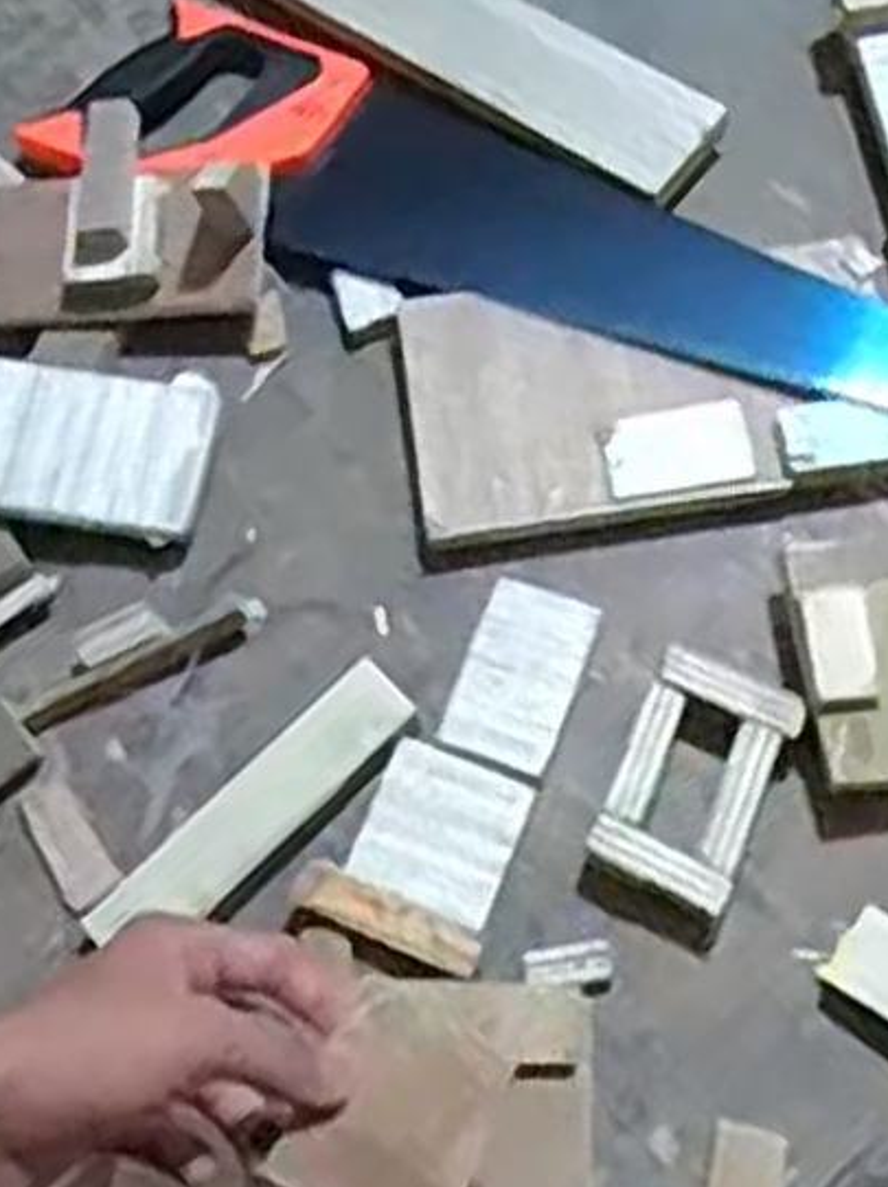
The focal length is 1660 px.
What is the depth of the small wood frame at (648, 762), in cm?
66.6
